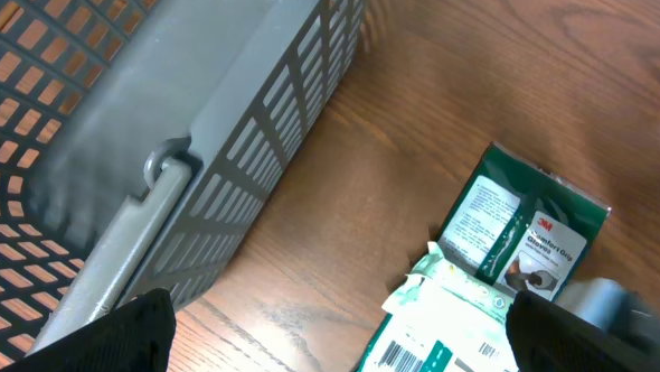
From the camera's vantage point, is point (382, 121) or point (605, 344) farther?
point (382, 121)

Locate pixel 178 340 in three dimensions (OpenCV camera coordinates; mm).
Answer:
(-159, 161, 384)

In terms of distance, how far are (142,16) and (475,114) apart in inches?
15.64

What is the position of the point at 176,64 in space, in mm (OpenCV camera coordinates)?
(-178, -140, 420)

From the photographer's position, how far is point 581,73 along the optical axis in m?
0.42

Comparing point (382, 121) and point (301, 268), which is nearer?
point (301, 268)

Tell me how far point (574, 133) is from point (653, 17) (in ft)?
0.62

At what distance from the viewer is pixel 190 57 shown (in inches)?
16.56

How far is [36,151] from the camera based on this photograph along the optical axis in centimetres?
40.6

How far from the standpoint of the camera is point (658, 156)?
396 millimetres

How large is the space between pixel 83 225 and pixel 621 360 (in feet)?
1.50

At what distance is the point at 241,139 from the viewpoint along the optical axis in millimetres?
196

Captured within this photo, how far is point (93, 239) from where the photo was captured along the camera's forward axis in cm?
38.9

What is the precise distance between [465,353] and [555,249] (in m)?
0.14

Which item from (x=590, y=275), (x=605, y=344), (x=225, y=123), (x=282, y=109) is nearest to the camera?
(x=605, y=344)

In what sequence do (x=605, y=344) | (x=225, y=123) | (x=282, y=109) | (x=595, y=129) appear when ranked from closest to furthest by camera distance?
(x=605, y=344), (x=225, y=123), (x=282, y=109), (x=595, y=129)

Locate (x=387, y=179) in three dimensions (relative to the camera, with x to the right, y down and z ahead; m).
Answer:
(0.064, -0.007, 0.405)

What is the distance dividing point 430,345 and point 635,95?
1.219ft

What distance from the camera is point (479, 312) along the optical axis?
33.8 cm

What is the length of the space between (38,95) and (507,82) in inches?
19.80

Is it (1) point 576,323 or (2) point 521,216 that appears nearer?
(1) point 576,323

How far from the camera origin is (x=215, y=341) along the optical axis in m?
0.38

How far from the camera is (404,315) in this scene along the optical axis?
0.37 meters
